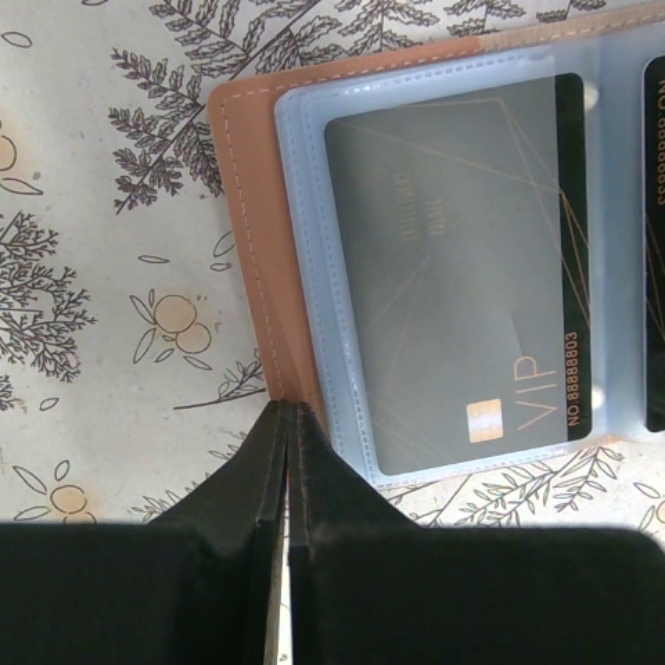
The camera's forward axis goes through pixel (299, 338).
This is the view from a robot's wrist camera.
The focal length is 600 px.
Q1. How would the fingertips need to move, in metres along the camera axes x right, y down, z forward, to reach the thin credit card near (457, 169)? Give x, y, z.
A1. (0.035, -0.054, -0.025)

